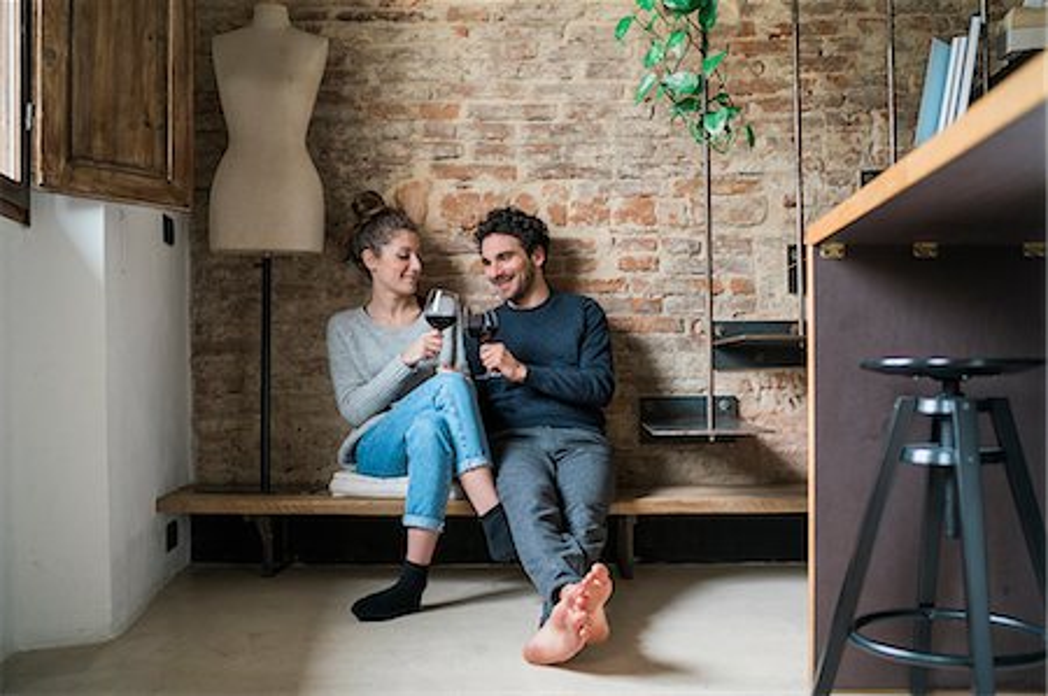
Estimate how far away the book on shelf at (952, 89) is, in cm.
221.7
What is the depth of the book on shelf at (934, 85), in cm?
227.3
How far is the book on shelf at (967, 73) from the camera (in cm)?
218.4
